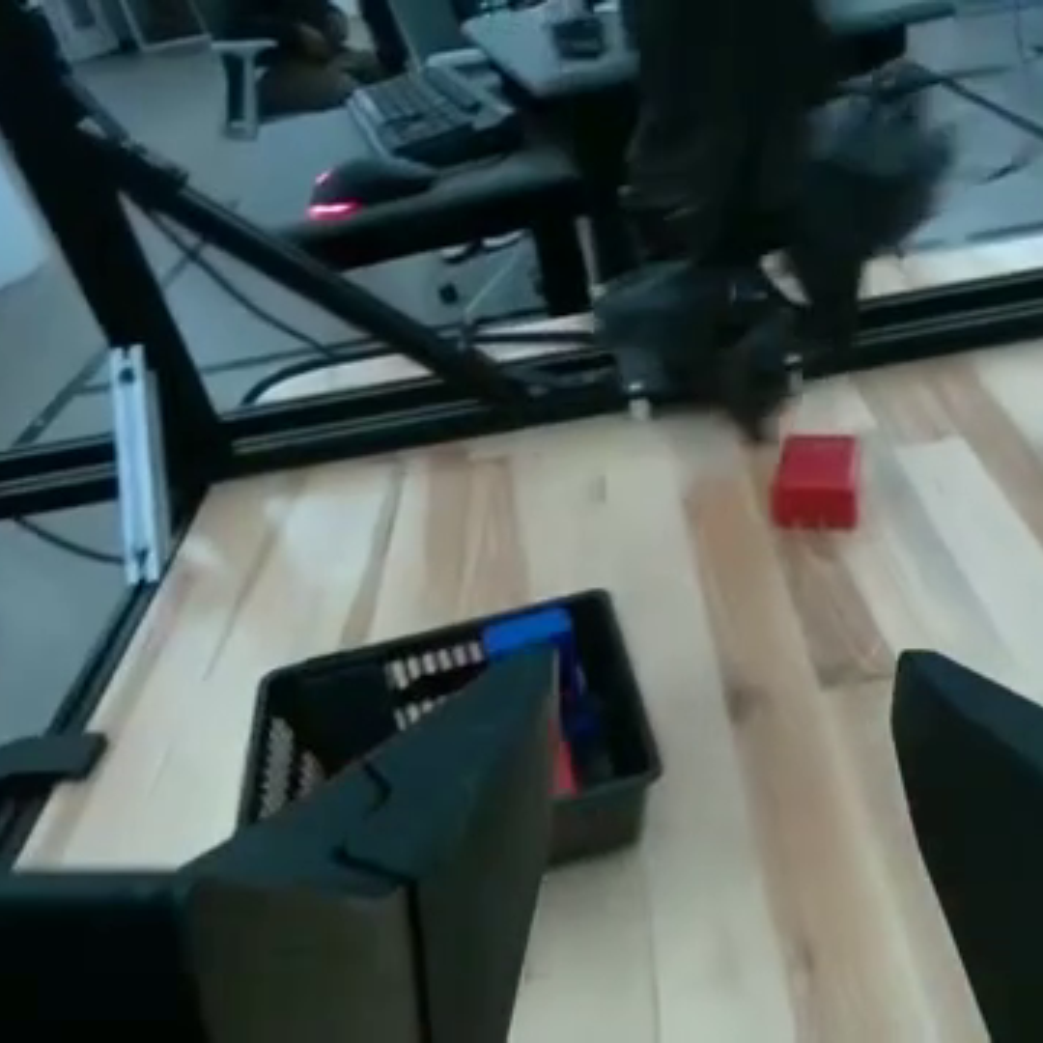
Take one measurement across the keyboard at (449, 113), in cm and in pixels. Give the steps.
Actual size ≈ 16.4 cm
Opposite edges: (366, 133), (501, 101)
Size in the image = √((501 − 366)² + (133 − 101)²) = 139 px
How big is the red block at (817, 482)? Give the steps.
Actual size ≈ 4.3 cm
Opposite edges: (775, 482), (856, 482)
Size in the image = 856 − 775 = 81 px
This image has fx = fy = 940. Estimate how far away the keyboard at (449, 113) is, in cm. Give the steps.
Distance = focal length × actual size ÷ size in the image = 940 × 16.4 ÷ 139 = 110.9 cm
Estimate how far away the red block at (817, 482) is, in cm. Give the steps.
Distance = focal length × actual size ÷ size in the image = 940 × 4.3 ÷ 81 = 49.9 cm
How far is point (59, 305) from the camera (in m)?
3.64
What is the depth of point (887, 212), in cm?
35.5
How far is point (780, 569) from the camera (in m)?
0.50
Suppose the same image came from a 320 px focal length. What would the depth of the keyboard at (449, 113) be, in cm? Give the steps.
Distance = focal length × actual size ÷ size in the image = 320 × 16.4 ÷ 139 = 37.8 cm
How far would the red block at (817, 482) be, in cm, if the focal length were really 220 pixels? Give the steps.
Distance = focal length × actual size ÷ size in the image = 220 × 4.3 ÷ 81 = 11.7 cm
